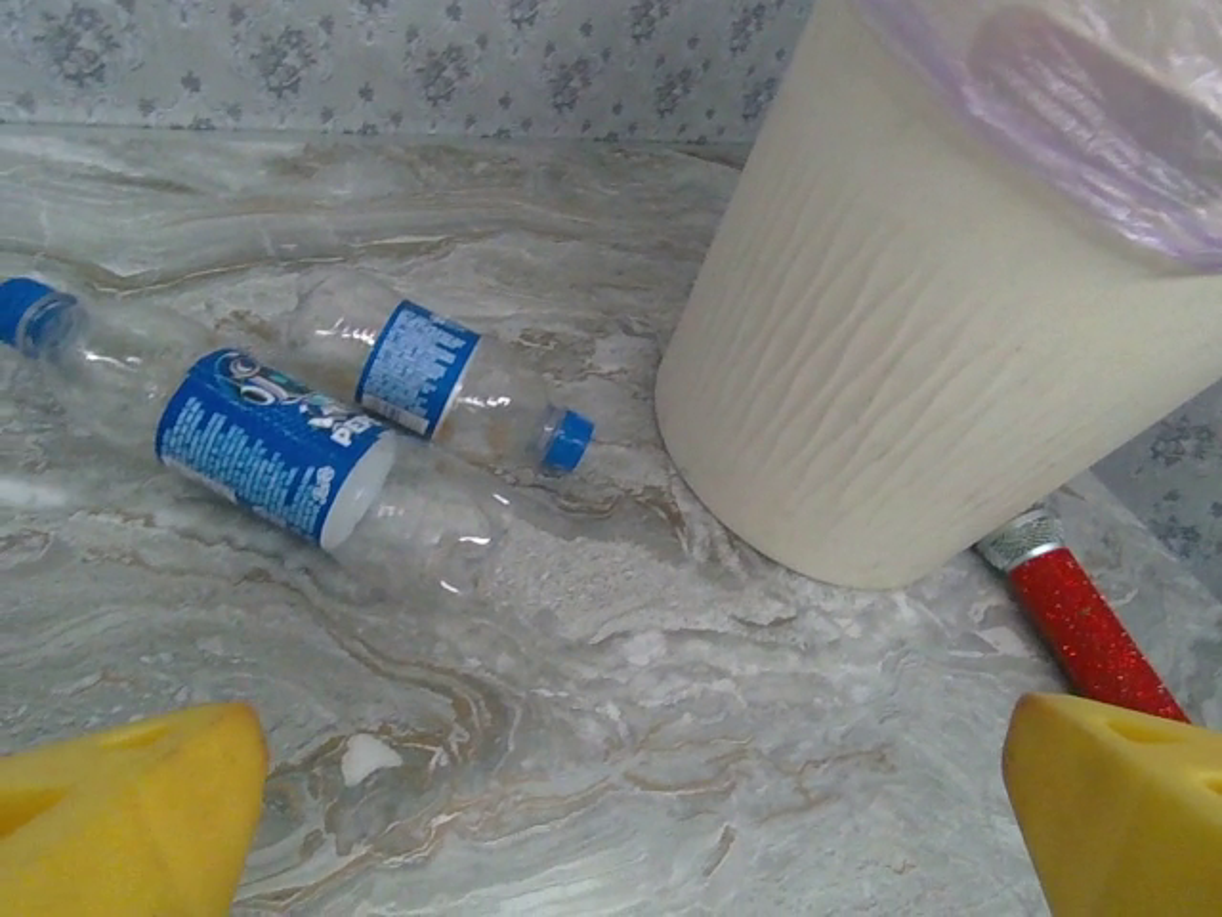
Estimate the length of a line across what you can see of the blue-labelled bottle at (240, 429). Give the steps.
Physical span ≈ 5.4 cm
Edges: (209, 488), (272, 370)
Span in the image = √((272 - 209)² + (488 - 370)²) = 134 px
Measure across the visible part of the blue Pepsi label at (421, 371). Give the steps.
Physical span ≈ 4.2 cm
Edges: (372, 348), (455, 387)
Span in the image = √((455 - 372)² + (387 - 348)²) = 92 px
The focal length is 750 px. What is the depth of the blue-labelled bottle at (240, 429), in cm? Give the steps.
Depth = focal length × physical span / span in the image = 750 × 5.4 / 134 = 30.2 cm
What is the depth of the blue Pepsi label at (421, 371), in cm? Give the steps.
Depth = focal length × physical span / span in the image = 750 × 4.2 / 92 = 34.2 cm
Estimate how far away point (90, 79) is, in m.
0.457
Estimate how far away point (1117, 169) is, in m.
0.226
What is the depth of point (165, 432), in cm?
29.4
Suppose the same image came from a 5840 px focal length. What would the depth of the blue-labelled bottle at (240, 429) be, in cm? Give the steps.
Depth = focal length × physical span / span in the image = 5840 × 5.4 / 134 = 235.3 cm
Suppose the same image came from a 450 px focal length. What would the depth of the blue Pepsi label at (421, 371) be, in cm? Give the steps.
Depth = focal length × physical span / span in the image = 450 × 4.2 / 92 = 20.5 cm
